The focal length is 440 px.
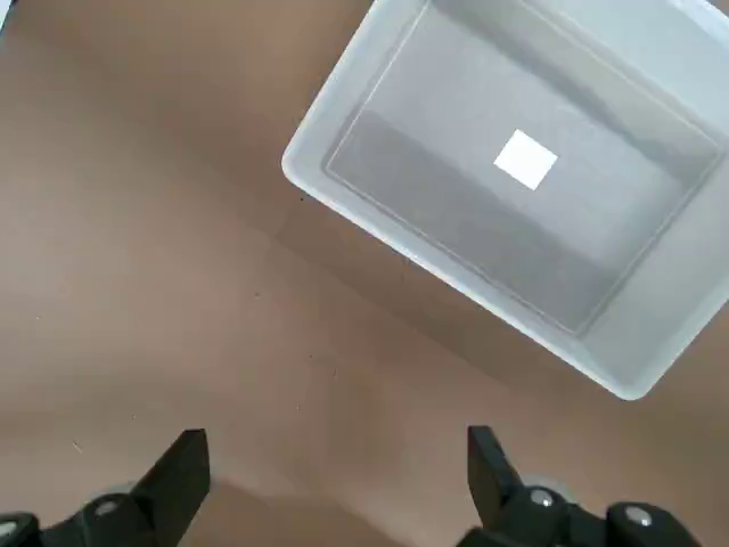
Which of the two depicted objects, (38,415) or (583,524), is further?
(38,415)

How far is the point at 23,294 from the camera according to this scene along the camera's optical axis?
442 millimetres

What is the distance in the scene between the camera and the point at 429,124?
0.389m

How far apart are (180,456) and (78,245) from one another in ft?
1.287

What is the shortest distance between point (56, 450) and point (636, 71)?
26.77 inches

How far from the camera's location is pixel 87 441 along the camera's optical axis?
47.3 centimetres

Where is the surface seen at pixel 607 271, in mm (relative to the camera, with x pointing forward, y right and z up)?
(408, 225, 3)

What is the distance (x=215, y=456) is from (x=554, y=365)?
362 mm

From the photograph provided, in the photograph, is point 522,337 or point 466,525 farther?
point 466,525

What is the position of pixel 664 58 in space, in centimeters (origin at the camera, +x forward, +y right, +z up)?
(33.6, 22.9, 16.7)

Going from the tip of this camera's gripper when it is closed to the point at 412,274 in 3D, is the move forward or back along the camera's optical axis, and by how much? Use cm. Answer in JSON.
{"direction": "forward", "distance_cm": 26.2}

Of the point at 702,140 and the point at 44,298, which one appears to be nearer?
the point at 702,140

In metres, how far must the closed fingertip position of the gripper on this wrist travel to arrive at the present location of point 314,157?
0.265

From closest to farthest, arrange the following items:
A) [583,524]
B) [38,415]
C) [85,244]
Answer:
[583,524]
[85,244]
[38,415]

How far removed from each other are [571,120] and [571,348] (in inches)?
7.74

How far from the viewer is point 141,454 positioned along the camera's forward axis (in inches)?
18.59

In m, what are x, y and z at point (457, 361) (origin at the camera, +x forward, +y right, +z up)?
(0.434, 0.090, -0.085)

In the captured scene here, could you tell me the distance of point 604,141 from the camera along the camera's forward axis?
15.14 inches

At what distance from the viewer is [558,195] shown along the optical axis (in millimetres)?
396

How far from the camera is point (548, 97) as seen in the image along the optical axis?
1.245 feet

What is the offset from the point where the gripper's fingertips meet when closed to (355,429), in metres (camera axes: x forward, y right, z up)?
(0.298, -0.002, -0.104)

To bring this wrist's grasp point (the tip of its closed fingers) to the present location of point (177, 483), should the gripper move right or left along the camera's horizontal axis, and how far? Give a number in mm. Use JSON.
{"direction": "left", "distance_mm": 43}

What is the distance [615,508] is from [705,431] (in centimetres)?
45.9

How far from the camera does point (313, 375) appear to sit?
444 mm

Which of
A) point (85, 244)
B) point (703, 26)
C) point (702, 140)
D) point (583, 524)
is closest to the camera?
point (583, 524)

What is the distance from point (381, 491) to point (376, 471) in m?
0.025

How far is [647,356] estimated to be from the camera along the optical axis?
34.4cm
